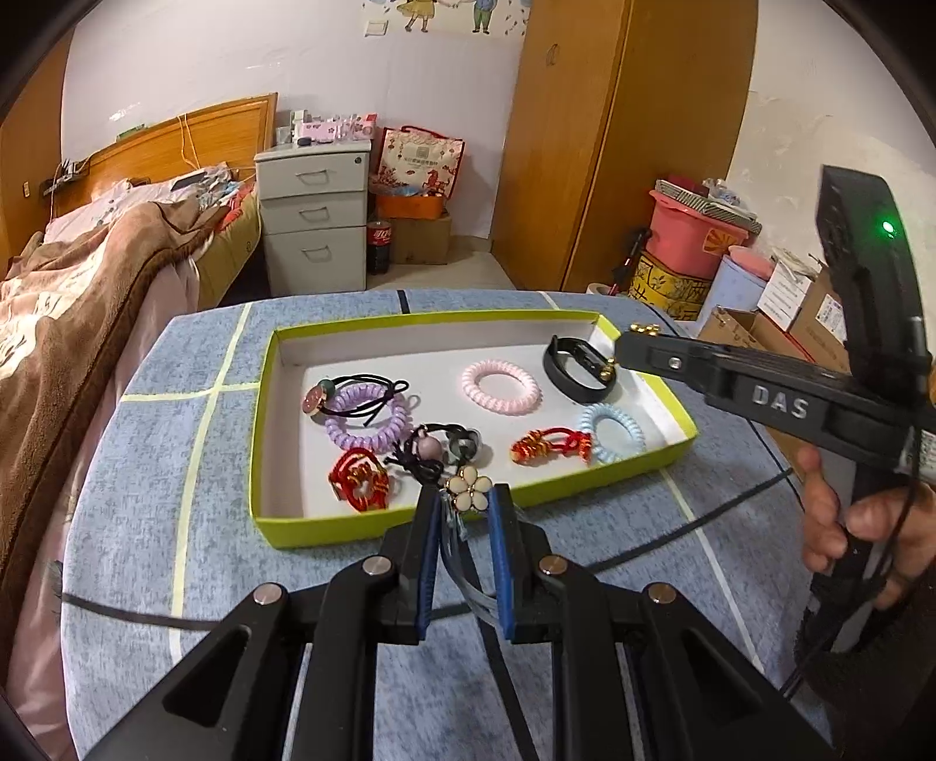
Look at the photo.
Operator: which is bigger, the cream flower charm or the pink coil @ [521, 405], in real life?
Robot: The pink coil.
Operator: Judging by depth from the camera, is the light blue coil @ [592, 413] closer or farther than the cream flower charm?
Robot: Farther.
Operator: With respect to the camera, is the cream flower charm moved farther or closer when it's brought to the pink coil @ [521, 405]?
Robot: Farther.
